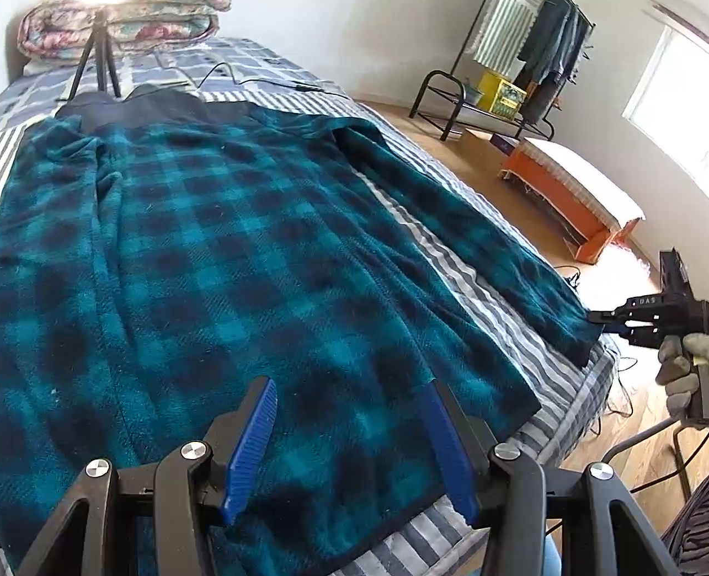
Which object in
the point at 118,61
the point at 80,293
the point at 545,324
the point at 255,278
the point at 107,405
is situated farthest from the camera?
the point at 118,61

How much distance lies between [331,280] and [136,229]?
0.178 m

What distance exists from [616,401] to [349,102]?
3.850ft

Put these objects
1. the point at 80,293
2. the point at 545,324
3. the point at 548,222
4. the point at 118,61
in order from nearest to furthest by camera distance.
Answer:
the point at 80,293, the point at 545,324, the point at 118,61, the point at 548,222

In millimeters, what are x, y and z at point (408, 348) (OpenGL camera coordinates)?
(40, -44, -244)

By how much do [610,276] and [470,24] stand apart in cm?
201.1

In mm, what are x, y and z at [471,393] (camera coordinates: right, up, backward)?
(91, -80, -243)

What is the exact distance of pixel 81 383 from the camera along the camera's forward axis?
0.136 metres

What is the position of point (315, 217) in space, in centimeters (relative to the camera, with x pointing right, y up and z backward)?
(-3.7, 6.7, -31.9)

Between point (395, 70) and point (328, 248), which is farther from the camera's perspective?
point (395, 70)

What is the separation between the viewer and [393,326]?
0.253 meters

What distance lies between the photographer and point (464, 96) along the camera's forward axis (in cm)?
186.5

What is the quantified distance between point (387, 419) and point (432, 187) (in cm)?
31.6

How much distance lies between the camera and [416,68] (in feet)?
6.698

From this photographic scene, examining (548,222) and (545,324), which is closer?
(545,324)

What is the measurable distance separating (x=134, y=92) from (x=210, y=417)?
22.26 inches

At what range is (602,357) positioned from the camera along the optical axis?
34.7cm

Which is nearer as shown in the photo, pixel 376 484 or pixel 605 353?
pixel 376 484

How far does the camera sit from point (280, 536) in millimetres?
140

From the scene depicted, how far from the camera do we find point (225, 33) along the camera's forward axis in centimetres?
125.7

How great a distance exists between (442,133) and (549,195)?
0.859 meters

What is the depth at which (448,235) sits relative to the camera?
39.6 centimetres

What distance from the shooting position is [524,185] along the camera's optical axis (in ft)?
5.737
